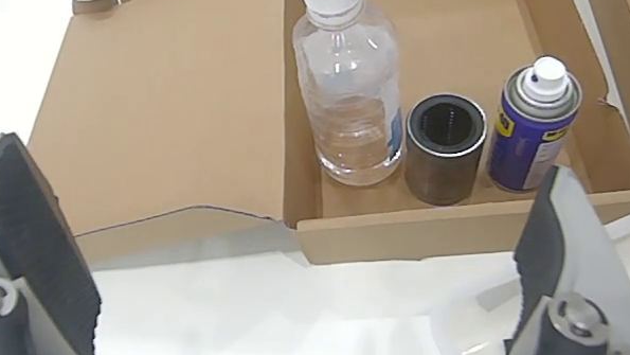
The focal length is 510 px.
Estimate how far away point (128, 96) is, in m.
0.455
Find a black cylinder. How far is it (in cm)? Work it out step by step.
Location: (446, 131)
Edges: (406, 146), (481, 153)
Size in pixels = sqrt((481 - 406)^2 + (153 - 146)^2) = 75 px
Physical size: about 4.6 cm
Distance from the camera = focal length * physical size / size in pixels = 510 * 4.6 / 75 = 31.3 cm
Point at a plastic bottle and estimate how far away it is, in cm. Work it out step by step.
Location: (346, 50)
Edges: (300, 79), (398, 63)
Size in pixels = sqrt((398 - 300)^2 + (79 - 63)^2) = 99 px
Physical size: about 6.0 cm
Distance from the camera = focal length * physical size / size in pixels = 510 * 6.0 / 99 = 30.9 cm
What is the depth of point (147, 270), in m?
0.390
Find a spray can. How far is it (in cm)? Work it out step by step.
Location: (539, 101)
Edges: (499, 114), (565, 133)
Size in pixels = sqrt((565 - 499)^2 + (133 - 114)^2) = 69 px
Physical size: about 3.9 cm
Distance from the camera = focal length * physical size / size in pixels = 510 * 3.9 / 69 = 28.8 cm
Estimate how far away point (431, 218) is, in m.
0.300
